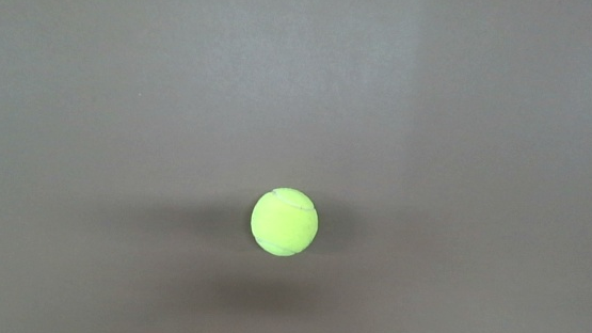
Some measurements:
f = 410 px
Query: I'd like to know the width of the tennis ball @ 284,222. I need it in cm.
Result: ~6.4 cm
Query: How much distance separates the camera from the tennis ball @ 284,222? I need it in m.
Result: ~0.391 m
